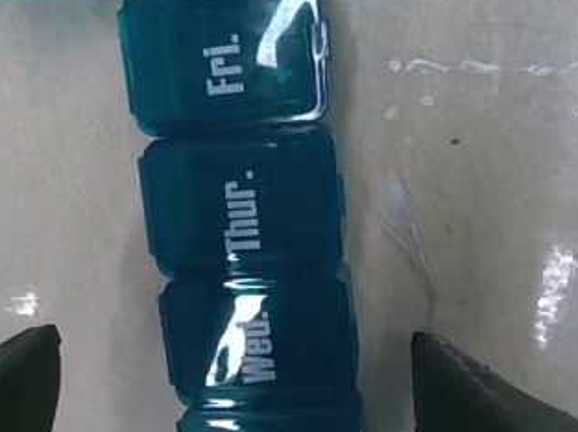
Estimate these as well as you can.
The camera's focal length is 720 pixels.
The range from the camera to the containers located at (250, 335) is 14 cm.
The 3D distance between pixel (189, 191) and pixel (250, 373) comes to 4 cm.
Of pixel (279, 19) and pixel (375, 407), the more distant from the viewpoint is pixel (375, 407).
